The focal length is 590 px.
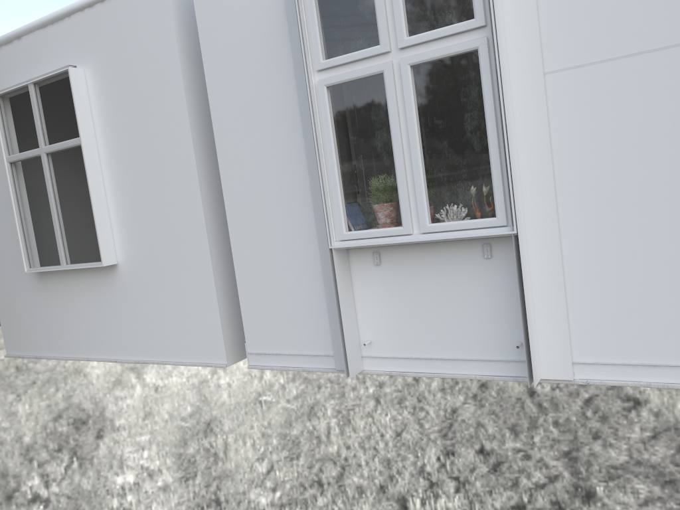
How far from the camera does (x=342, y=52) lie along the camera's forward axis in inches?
129

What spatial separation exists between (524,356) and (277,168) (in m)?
1.87

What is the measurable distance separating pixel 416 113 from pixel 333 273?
104 centimetres

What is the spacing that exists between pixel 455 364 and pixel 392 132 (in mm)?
1349

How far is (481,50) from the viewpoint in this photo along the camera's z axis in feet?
9.42

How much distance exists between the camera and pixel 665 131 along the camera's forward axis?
2656 millimetres

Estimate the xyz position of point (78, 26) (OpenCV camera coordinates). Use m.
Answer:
(-1.99, -1.73, 4.49)

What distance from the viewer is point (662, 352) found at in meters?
2.80

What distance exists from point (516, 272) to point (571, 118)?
2.67ft

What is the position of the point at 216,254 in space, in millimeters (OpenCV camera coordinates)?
(-883, 12, 4221)

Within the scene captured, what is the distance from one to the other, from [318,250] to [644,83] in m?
1.98

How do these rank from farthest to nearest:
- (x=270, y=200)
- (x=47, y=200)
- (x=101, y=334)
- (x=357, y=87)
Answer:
(x=47, y=200)
(x=101, y=334)
(x=270, y=200)
(x=357, y=87)

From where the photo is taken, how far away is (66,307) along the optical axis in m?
5.10

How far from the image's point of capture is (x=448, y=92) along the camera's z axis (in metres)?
3.01

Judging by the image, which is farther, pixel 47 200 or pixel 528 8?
pixel 47 200

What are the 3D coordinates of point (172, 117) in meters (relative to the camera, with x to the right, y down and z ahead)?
(-1.17, -0.95, 4.14)

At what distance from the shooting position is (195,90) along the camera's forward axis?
414 cm

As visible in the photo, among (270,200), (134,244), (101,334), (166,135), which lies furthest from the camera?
(101,334)

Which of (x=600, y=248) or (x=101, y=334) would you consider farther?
(x=101, y=334)

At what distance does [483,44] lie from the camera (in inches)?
113

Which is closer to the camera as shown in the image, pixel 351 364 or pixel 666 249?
pixel 666 249

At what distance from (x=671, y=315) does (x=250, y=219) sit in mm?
2506

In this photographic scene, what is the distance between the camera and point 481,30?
2881mm
